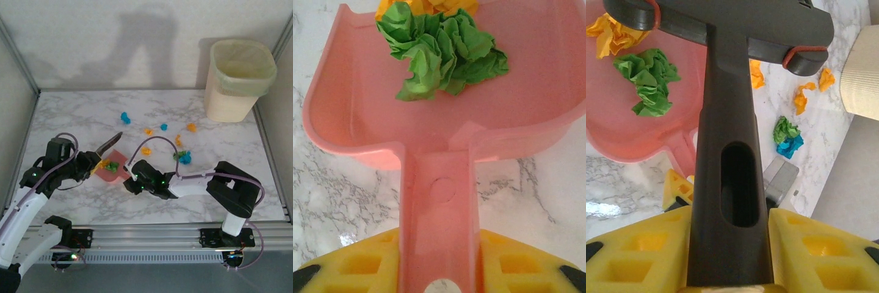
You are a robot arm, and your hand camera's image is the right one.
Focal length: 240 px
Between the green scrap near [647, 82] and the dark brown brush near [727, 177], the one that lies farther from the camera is the green scrap.
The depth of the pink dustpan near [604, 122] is 21.2 cm.
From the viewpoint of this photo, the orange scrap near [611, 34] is 17.5 cm away.
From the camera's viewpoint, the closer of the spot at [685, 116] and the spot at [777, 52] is the spot at [777, 52].
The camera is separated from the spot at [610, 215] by 25.1 cm.
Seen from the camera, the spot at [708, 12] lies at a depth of 11.4 cm.
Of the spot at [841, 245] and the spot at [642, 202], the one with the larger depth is the spot at [642, 202].
